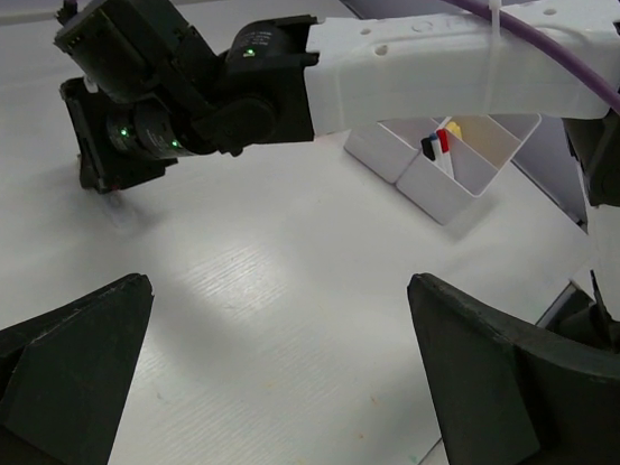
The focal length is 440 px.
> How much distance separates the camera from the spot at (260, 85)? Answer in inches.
10.3in
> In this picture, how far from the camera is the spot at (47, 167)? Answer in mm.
445mm
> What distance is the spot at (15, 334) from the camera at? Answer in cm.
9.0cm
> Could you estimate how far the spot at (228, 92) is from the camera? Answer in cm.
27.1cm
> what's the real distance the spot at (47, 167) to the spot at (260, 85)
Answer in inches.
12.0in
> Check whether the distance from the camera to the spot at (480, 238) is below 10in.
No
